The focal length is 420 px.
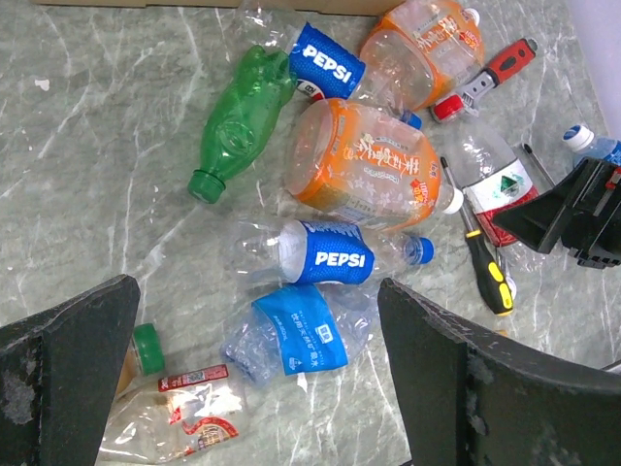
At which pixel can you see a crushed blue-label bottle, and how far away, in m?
(300, 331), 0.374 m

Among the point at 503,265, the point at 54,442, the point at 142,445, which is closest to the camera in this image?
the point at 54,442

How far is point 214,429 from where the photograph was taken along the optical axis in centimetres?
31.1

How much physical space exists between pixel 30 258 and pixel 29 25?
21.4 centimetres

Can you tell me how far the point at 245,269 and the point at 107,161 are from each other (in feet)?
0.526

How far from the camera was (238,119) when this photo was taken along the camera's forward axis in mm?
371

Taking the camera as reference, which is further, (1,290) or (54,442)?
(1,290)

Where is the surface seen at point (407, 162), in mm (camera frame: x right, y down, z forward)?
(96, -71, 433)

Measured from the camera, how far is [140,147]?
381 millimetres

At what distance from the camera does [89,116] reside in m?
0.366

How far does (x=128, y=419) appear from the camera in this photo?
30.1cm

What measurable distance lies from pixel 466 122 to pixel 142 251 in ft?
1.439

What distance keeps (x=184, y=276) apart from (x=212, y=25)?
0.267m

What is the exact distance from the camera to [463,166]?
21.69 inches

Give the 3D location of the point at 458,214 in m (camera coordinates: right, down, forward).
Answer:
(0.181, -0.023, 0.533)

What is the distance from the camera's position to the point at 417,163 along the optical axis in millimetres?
433

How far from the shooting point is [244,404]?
322 millimetres

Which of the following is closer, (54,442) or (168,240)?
(54,442)
